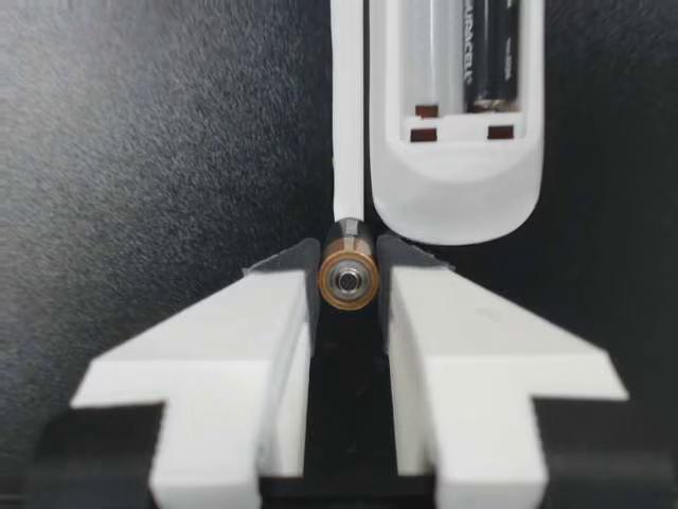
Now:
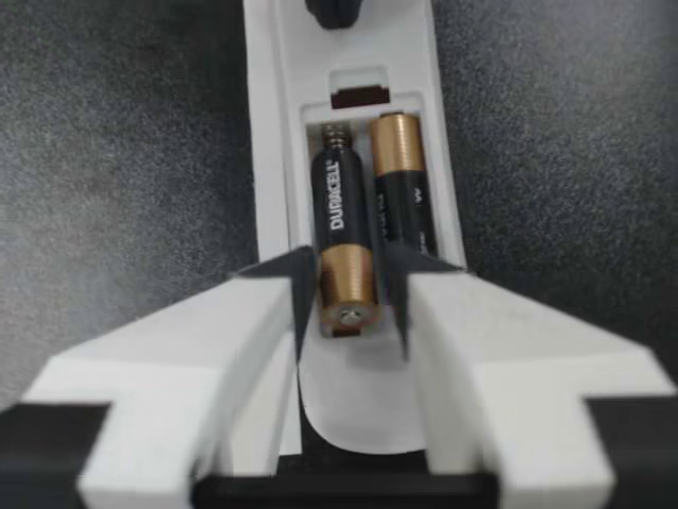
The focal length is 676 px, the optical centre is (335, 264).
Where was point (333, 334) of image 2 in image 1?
[411, 140]
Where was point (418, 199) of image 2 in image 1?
[509, 5]
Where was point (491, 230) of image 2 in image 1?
[567, 33]
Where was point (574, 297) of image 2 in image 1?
[635, 108]
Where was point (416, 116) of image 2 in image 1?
out of view
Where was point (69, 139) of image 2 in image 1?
out of view
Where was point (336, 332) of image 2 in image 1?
[414, 138]
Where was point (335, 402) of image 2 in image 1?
[405, 199]
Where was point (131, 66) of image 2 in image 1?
out of view
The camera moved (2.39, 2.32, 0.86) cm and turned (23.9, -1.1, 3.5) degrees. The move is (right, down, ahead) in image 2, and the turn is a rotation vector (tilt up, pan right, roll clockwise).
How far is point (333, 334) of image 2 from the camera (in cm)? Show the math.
In image 1: (411, 140)
Lens distortion: small
Without the rotation = (411, 140) rotated by (-23.9, 1.1, -3.5) degrees = (426, 421)
Shift in x = 426 - 333 = 93 px
Pixels from centre = 426 - 335 = 91 px
Depth = (focal length · move right - pixels from centre · move ahead) / shift = (676 · 2.39 - 91 · 0.86) / 93 = (1615.64 - 78.26) / 93 = 1537.38 / 93 = 16.5 cm
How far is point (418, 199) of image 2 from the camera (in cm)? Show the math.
In image 1: (509, 5)
Lens distortion: small
Without the rotation = (509, 5) rotated by (-23.9, 1.1, -3.5) degrees = (504, 288)
Shift in y = 288 - 199 = 89 px
Pixels from centre = 288 - 264 = 24 px
Depth = (focal length · move down - pixels from centre · move ahead) / shift = (676 · 2.32 - 24 · 0.86) / 89 = (1568.32 - 20.64) / 89 = 1547.68 / 89 = 17.4 cm
